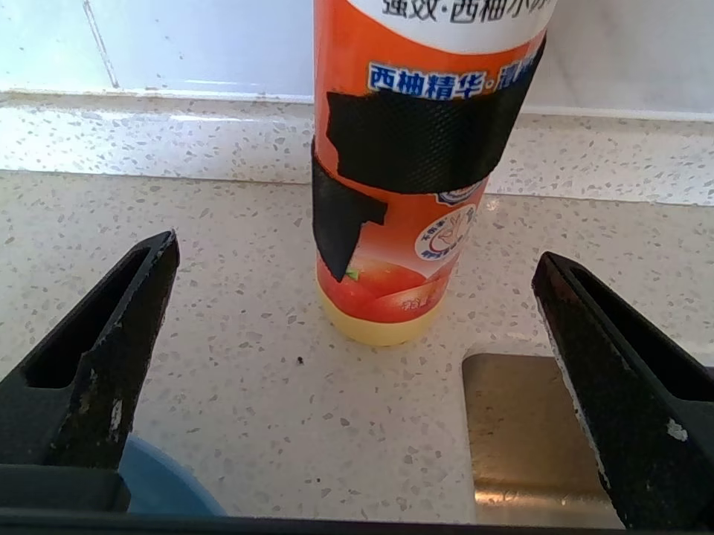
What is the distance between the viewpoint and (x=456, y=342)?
0.202 metres

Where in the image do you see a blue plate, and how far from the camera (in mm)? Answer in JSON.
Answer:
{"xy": [168, 482], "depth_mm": 132}

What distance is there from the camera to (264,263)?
223 mm

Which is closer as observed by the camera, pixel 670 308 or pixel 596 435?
pixel 596 435

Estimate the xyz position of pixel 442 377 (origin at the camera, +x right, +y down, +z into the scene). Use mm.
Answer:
(33, 43, 192)

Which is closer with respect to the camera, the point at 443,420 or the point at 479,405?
the point at 443,420

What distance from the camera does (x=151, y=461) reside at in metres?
0.135

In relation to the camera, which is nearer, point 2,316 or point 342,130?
point 342,130

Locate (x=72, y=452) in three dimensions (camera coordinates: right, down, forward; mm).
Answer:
(-41, 27, 66)

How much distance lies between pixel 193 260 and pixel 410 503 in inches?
5.50

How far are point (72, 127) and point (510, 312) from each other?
230 millimetres

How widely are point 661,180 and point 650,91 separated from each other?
0.046 m

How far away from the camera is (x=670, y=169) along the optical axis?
0.830 feet

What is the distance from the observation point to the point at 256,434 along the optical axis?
0.569ft

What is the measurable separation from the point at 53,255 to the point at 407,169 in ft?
0.617

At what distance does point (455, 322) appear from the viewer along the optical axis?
20.9cm

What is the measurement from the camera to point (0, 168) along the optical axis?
0.830 feet

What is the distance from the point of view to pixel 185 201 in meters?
0.247

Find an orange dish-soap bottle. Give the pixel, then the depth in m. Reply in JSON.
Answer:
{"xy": [405, 186], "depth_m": 0.127}
